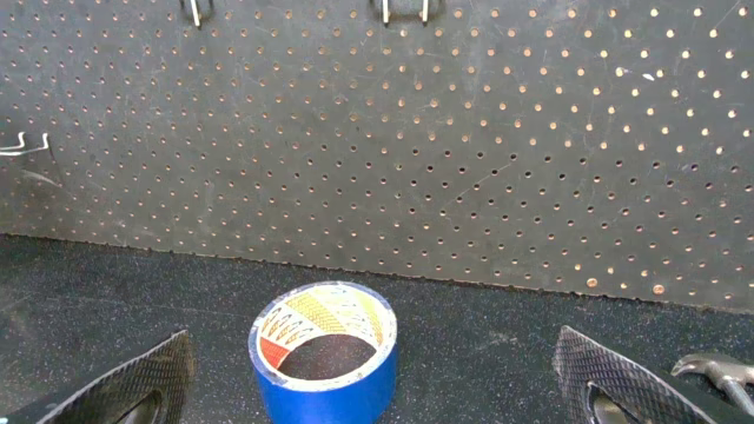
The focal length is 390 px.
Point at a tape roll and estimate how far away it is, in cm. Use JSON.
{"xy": [323, 346], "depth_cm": 29.0}
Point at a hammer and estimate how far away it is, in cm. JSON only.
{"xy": [728, 372], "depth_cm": 25.0}
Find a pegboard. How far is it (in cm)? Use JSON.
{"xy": [503, 145], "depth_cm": 29.6}
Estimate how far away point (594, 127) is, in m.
0.28
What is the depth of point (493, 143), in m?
0.30
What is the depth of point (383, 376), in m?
0.23
